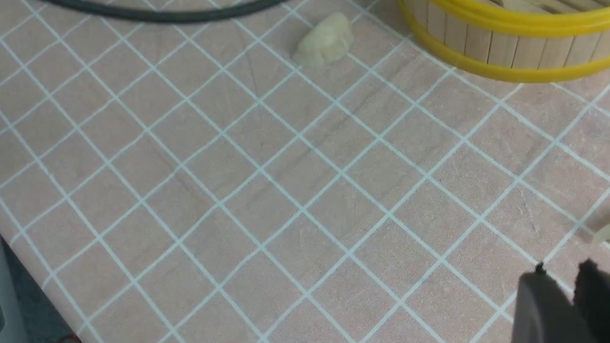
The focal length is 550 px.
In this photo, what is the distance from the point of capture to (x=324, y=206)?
402 millimetres

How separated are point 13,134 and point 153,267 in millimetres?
189

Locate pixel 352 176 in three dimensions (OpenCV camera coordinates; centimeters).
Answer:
(3.5, 0.4, 40.9)

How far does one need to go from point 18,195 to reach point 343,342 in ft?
0.94

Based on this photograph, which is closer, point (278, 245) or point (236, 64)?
point (278, 245)

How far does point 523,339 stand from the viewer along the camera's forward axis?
94 millimetres

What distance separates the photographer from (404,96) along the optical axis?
43.1 cm

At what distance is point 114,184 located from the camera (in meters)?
0.45

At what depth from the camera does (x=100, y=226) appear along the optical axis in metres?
0.43

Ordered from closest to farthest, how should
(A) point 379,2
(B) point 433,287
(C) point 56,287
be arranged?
1. (B) point 433,287
2. (C) point 56,287
3. (A) point 379,2

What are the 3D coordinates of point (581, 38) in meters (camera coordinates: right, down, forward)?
(0.188, -0.090, 0.367)

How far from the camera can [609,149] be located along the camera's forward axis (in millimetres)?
378

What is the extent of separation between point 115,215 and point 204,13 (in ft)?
0.65

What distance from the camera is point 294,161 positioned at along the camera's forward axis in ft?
1.39

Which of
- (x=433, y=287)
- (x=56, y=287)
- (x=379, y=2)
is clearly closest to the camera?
(x=433, y=287)

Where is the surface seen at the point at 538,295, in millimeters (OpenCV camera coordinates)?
(41, 22, 96)

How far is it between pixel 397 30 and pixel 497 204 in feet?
0.57

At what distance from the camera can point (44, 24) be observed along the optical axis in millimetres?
547

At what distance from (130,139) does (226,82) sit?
90 millimetres

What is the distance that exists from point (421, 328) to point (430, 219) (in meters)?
0.08

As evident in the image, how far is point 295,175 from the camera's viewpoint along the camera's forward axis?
0.42m

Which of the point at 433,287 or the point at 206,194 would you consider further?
the point at 206,194
